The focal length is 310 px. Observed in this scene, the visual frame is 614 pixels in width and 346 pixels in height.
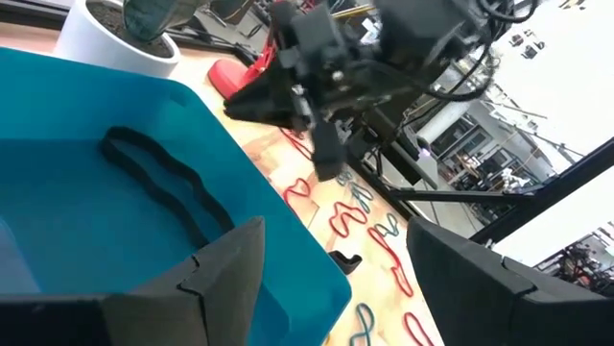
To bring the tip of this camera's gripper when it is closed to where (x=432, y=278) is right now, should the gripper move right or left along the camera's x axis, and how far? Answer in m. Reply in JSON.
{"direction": "right", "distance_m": 0.025}

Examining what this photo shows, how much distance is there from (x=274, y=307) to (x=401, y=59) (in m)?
0.243

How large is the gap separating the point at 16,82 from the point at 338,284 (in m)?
0.265

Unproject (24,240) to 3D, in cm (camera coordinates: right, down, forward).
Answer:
(-17.1, 3.8, 18.4)

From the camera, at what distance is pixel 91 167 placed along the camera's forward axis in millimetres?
248

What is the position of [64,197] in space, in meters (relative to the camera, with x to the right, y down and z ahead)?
(-0.174, 0.014, 0.218)

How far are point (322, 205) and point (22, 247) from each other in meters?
0.391

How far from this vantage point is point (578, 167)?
0.659 metres

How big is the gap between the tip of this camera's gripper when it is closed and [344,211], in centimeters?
46.5

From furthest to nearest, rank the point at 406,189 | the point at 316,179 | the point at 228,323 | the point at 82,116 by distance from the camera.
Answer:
1. the point at 406,189
2. the point at 316,179
3. the point at 82,116
4. the point at 228,323

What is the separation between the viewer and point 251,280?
8.7 centimetres

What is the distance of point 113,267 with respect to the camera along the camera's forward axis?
0.687ft

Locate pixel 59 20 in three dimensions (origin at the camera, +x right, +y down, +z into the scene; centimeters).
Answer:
(-25.9, -16.2, 31.9)

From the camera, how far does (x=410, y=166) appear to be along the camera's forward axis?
1112 millimetres

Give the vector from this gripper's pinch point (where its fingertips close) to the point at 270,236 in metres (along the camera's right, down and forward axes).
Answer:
(-0.046, 0.034, 0.168)

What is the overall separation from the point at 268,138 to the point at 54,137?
1.115 feet

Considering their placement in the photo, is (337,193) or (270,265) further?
(337,193)

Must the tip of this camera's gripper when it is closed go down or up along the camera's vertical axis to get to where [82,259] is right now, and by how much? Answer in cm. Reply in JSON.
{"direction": "down", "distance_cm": 3.5}

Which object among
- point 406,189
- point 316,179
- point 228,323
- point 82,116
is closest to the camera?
point 228,323

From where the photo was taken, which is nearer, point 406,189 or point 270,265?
point 270,265

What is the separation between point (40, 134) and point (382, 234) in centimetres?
53.9

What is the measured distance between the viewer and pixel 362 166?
0.804 meters

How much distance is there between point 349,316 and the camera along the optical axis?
0.362 meters

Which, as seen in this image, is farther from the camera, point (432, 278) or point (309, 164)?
point (309, 164)

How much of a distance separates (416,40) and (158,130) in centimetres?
24.1

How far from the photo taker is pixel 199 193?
0.292 meters

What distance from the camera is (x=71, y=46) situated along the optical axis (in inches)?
9.38
